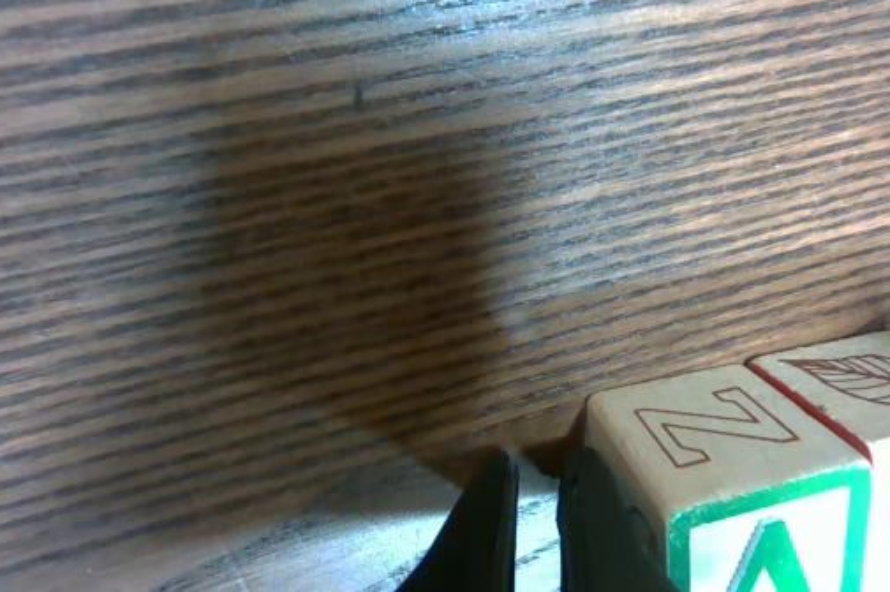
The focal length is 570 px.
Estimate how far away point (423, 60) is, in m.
0.076
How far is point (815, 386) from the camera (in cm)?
8.9
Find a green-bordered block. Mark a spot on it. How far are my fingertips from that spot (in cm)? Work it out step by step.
Where the fingertips would meet: at (526, 478), depth ≈ 9.5 cm
Green-bordered block: at (742, 480), depth ≈ 7.2 cm
Ahead = object depth - fingertip depth = 7.2 - 9.5 = -2.3 cm
Right of the fingertips ≈ 2.8 cm
Down from the fingertips ≈ -0.8 cm
Straight-line distance = √(ahead² + right² + down²) = √((-2.3)² + 2.8² + (-0.8)²) = 3.7 cm
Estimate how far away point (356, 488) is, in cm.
9.1
